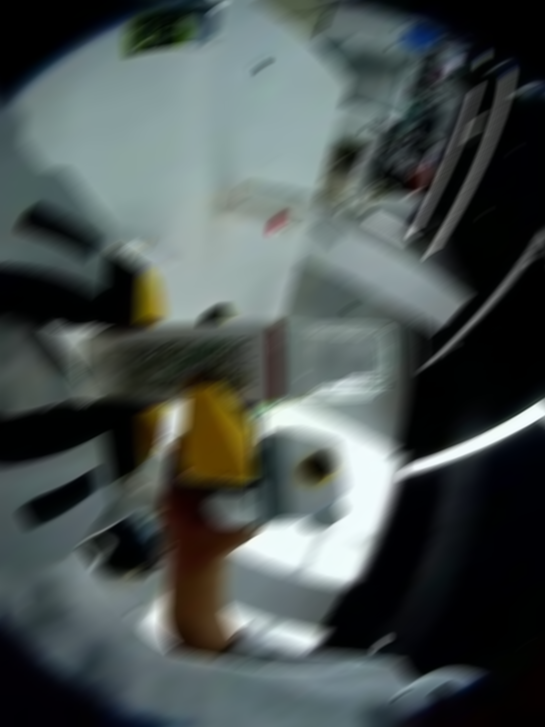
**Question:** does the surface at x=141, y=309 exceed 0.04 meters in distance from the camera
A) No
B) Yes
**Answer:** B

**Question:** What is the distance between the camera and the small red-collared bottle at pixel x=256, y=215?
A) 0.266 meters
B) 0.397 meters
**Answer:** B

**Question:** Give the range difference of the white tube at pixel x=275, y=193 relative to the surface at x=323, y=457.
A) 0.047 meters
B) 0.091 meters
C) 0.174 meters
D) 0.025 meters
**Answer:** C

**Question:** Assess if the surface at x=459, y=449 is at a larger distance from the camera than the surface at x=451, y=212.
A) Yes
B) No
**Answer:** B

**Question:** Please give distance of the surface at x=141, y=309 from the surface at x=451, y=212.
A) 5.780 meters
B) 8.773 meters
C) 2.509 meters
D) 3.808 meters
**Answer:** A

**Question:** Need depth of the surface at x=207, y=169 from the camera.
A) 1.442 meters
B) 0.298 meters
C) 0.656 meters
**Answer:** B

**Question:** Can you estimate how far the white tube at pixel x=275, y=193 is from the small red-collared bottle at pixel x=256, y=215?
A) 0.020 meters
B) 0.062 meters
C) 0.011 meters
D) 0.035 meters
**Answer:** B

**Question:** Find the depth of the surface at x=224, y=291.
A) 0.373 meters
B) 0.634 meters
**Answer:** B

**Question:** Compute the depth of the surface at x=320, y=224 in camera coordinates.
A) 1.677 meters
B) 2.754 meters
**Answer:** A

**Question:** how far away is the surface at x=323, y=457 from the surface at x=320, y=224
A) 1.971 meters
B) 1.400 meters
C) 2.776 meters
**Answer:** A

